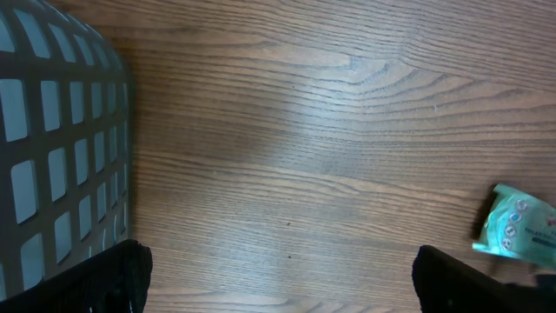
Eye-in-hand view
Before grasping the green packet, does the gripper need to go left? nope
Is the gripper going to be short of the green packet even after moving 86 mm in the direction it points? yep
